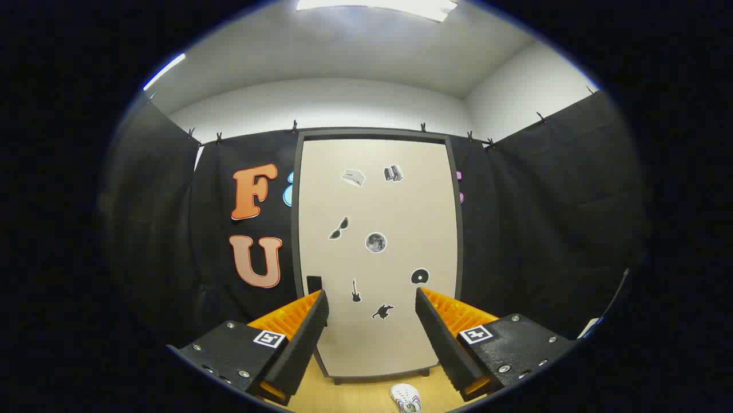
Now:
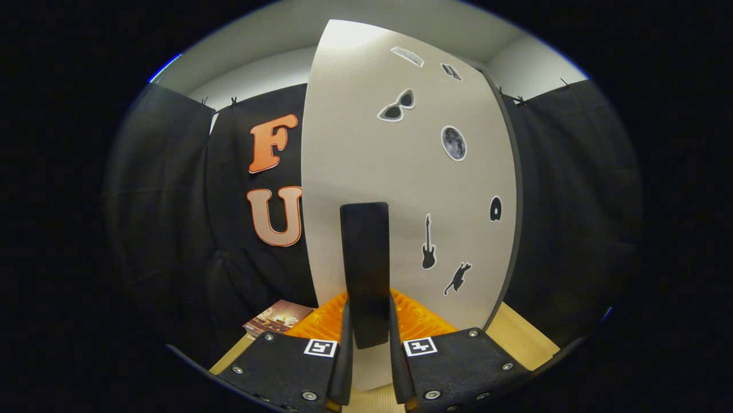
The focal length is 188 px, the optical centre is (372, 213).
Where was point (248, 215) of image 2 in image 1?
[230, 257]
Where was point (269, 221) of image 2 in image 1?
[250, 265]
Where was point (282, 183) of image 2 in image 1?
[262, 233]
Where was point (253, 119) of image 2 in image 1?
[236, 162]
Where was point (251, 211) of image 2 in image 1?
[233, 254]
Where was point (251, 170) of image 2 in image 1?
[233, 216]
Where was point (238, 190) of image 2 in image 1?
[221, 233]
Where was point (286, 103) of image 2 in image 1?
[267, 149]
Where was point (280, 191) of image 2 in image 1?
[261, 241]
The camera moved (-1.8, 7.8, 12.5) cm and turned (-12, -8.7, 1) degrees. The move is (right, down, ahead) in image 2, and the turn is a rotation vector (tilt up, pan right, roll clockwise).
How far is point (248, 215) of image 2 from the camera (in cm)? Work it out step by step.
Match in image 1: (230, 257)
Lens distortion: too large to triangulate
Estimated depth ≈ 68.8 cm
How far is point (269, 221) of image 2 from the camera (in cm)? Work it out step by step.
Match in image 1: (250, 265)
Lens distortion: too large to triangulate
Estimated depth ≈ 69.1 cm
